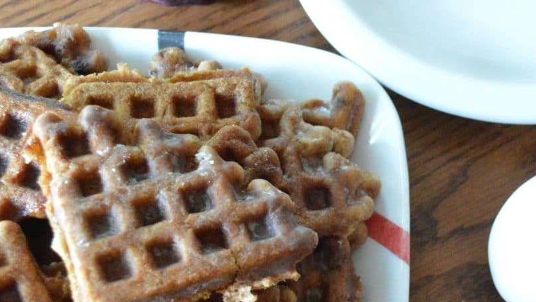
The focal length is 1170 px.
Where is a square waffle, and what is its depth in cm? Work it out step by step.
Pixel: (158, 220)
Edges: (42, 178), (296, 272)
Apparent span = √((296 - 42)² + (272 - 178)²) = 271 px
True span ≈ 8.7 cm
Distance from the camera = focal length · true span / apparent span = 1170 · 8.7 / 271 = 37.6 cm
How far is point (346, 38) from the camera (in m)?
0.464
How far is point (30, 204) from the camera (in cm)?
39.1
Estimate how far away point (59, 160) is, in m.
0.378
